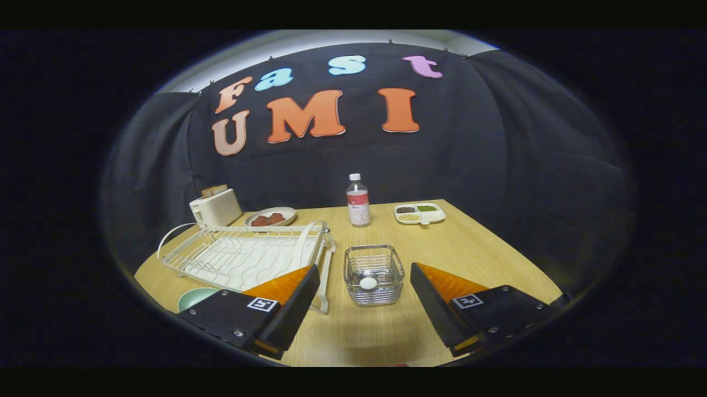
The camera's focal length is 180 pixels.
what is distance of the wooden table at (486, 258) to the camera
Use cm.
Maybe 30.1cm.

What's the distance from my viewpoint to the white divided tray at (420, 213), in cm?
The depth is 54.9cm.

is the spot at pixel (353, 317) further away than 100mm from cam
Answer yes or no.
yes

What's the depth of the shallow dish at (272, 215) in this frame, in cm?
I'd estimate 62.2cm.

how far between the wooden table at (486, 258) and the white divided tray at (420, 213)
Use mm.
About 280mm apart.

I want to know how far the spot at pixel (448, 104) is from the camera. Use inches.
Looks like 23.2in.

